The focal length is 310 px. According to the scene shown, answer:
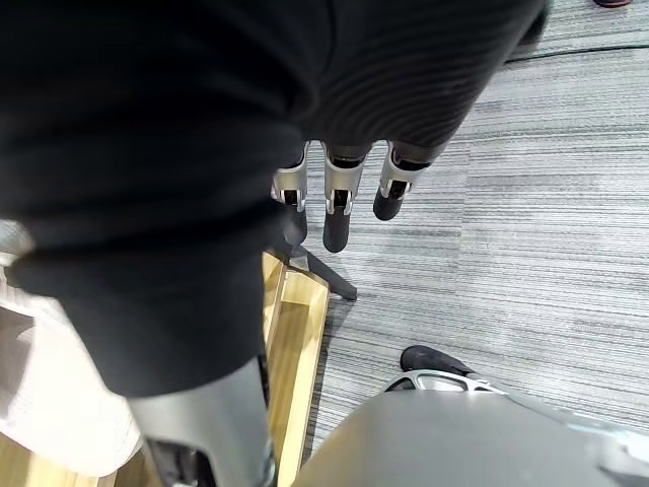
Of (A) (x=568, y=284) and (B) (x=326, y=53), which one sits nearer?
(B) (x=326, y=53)

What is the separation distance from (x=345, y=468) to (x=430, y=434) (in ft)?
0.112

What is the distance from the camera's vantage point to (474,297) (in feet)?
1.641

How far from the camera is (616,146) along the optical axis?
1.565 feet

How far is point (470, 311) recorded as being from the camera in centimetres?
49.7

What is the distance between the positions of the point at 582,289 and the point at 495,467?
1.681 ft

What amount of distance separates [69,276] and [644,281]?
64.7cm

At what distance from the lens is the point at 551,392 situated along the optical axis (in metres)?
0.441

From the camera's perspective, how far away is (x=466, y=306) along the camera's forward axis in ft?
1.640

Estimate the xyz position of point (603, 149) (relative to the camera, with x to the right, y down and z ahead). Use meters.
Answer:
(0.466, -0.175, 0.483)

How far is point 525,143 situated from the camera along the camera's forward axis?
0.522 meters

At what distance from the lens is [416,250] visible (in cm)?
54.6

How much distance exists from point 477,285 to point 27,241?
1.821 ft

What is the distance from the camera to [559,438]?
0.146m

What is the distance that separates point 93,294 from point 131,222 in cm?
1.2

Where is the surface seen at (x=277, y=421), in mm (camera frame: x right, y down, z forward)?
(-57, 245, 455)

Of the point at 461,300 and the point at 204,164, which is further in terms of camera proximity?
the point at 461,300

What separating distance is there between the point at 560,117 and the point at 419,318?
16.40 inches

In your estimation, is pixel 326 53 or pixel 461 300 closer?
pixel 326 53

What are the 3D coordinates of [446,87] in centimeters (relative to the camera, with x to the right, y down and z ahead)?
(2.5, -3.2, 5.8)

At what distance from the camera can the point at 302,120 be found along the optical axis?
0.187 feet
